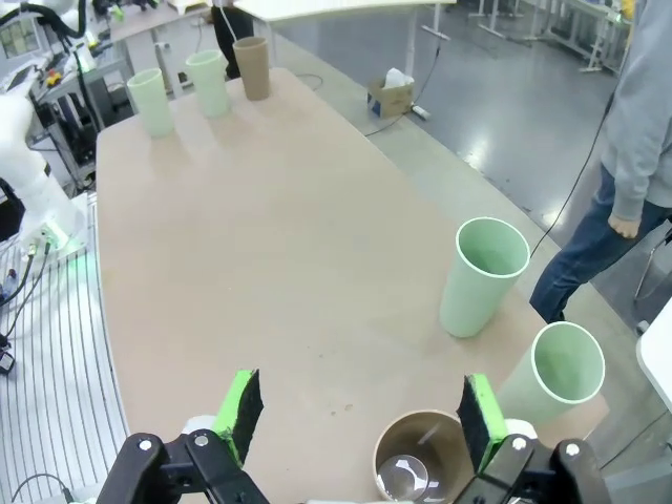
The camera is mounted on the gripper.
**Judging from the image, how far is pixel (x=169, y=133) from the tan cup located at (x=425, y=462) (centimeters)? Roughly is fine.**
~99 cm

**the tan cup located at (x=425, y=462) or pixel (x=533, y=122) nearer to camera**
the tan cup located at (x=425, y=462)

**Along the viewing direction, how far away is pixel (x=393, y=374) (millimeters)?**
~458 mm

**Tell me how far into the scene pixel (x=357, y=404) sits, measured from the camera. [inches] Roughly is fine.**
~17 in

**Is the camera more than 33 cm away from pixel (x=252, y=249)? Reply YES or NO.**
YES

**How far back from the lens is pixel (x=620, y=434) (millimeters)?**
~1012 mm

